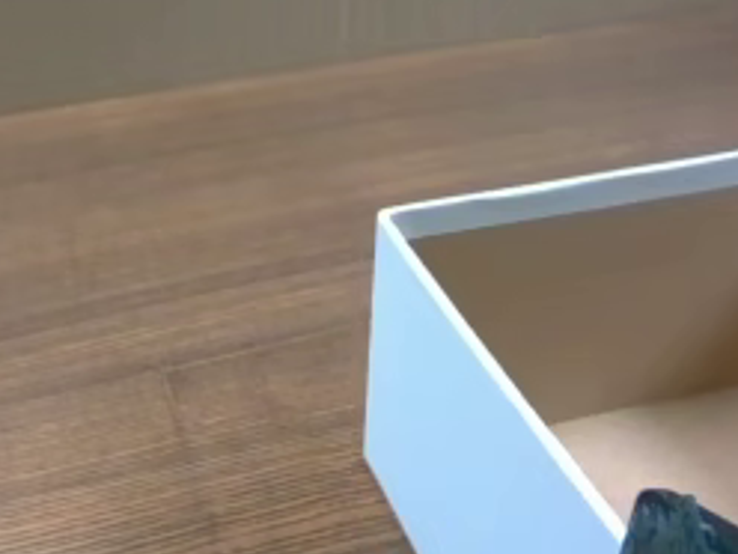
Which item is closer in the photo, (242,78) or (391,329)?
(391,329)

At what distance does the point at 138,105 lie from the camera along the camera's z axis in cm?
59.6

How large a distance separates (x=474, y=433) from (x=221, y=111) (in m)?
0.382

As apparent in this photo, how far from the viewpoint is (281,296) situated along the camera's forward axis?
0.433 meters

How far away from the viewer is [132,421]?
36.0cm

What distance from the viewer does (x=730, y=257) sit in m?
0.356

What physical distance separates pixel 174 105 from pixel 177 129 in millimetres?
36

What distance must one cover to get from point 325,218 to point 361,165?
62mm

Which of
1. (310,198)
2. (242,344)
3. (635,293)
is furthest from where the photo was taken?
(310,198)

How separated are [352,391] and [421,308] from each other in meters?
0.121

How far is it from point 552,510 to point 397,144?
0.362 m

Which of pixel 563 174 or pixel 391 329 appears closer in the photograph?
pixel 391 329

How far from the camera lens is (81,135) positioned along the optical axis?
1.828 ft

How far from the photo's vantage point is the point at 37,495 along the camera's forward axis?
327 mm

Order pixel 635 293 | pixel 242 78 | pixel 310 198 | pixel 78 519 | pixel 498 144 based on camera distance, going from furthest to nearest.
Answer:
pixel 242 78 → pixel 498 144 → pixel 310 198 → pixel 635 293 → pixel 78 519

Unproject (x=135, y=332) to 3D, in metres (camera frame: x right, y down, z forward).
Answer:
(-0.099, 0.024, 0.405)

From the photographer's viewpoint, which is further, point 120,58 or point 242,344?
point 120,58

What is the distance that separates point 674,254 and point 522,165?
207 mm

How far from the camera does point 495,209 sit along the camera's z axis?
0.309 meters

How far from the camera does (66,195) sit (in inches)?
19.64

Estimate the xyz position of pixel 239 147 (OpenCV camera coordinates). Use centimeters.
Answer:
(-7.5, -7.4, 55.2)

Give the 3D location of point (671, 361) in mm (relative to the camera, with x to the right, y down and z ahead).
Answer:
(104, 29, 377)

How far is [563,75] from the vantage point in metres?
0.649
